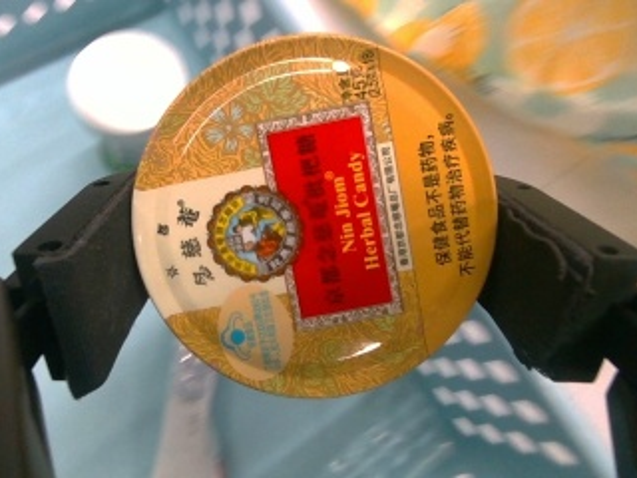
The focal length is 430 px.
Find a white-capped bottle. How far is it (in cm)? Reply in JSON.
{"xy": [126, 82], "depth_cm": 15.4}
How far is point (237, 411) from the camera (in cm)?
18.7
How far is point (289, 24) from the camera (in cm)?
14.1
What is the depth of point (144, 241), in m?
0.08
